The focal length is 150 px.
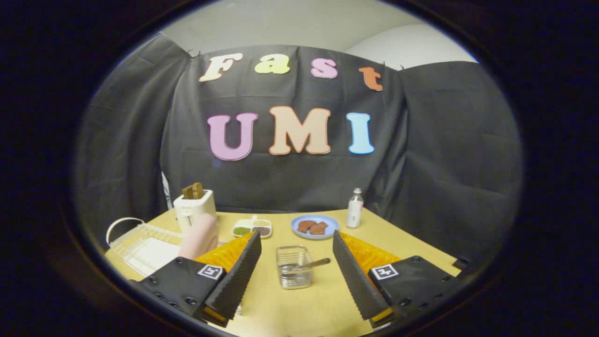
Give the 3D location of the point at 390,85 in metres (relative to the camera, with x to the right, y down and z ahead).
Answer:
(0.753, -0.890, 0.946)

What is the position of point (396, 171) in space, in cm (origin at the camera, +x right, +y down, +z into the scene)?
(69.6, -3.2, 100.8)

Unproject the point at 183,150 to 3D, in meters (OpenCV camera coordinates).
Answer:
(-0.776, -0.179, 0.750)

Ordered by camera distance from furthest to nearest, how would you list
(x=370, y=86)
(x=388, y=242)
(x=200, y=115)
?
(x=370, y=86)
(x=200, y=115)
(x=388, y=242)

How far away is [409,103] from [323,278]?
1439 mm

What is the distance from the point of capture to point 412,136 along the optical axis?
3.119 feet

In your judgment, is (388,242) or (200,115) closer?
(388,242)

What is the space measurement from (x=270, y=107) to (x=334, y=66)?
64.7 centimetres

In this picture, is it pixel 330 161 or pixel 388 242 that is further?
pixel 330 161

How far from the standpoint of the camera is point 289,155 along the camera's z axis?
2.974 feet

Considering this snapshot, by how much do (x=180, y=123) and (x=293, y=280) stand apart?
1137mm

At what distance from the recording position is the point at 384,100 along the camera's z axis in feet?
3.157

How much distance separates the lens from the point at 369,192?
100.3 centimetres

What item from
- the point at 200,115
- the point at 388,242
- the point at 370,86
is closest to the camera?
the point at 388,242

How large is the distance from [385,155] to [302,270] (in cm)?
102.7

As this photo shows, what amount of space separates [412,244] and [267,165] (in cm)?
86.7

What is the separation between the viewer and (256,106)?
2.694ft

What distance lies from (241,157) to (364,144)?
799 millimetres

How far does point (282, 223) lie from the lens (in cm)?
71.1

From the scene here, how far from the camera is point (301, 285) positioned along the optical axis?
26.5 cm

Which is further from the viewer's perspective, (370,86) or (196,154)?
(370,86)

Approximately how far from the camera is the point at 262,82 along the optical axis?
0.804 m

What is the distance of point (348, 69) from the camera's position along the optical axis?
889mm
